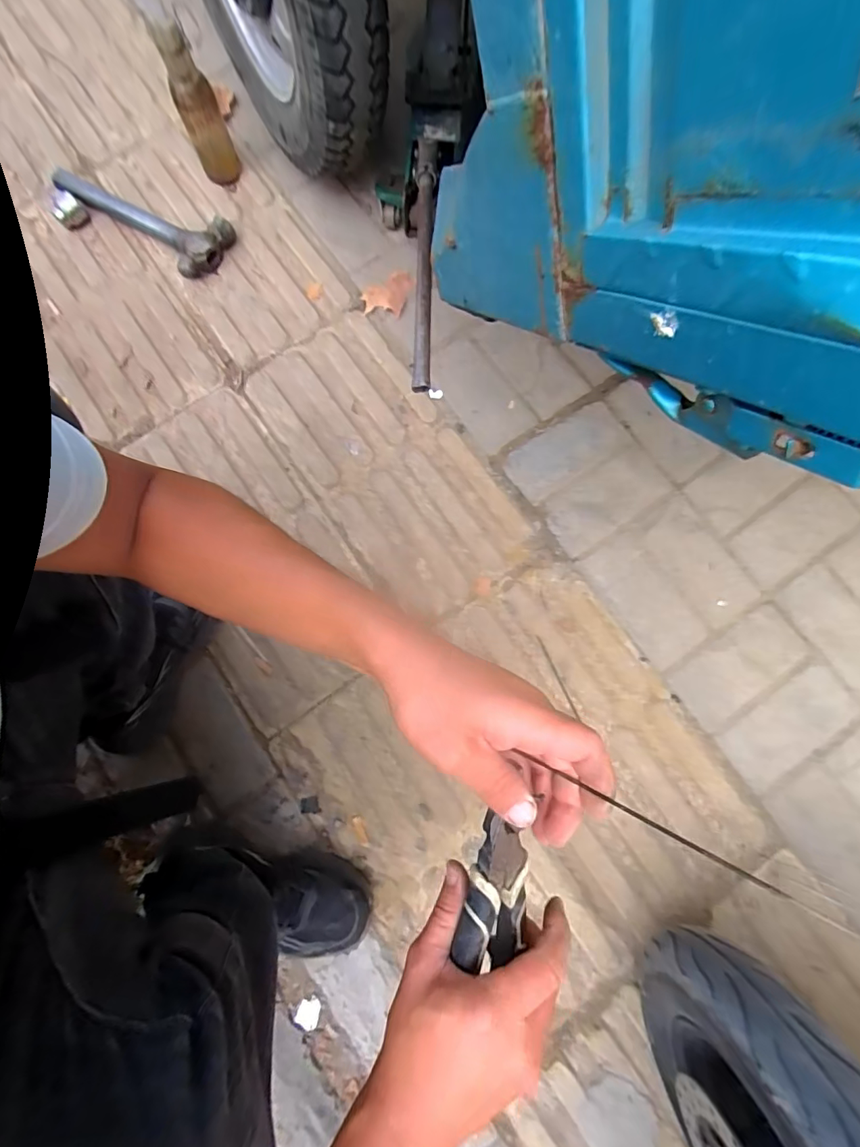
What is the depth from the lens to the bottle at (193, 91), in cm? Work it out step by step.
Edges: (166, 21), (228, 186)
Real size across the view ~ 27.4 cm
Size in pixels = sqrt((228 - 166)**2 + (186 - 21)**2) = 176 px
Focal length ~ 460 px
Distance from the camera = focal length * real size / size in pixels = 460 * 27.4 / 176 = 71.6 cm
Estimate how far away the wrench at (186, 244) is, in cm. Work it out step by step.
Edges: (51, 194), (229, 249)
Real size across the view ~ 31.4 cm
Size in pixels = sqrt((229 - 51)**2 + (249 - 194)**2) = 186 px
Distance from the camera = focal length * real size / size in pixels = 460 * 31.4 / 186 = 77.7 cm
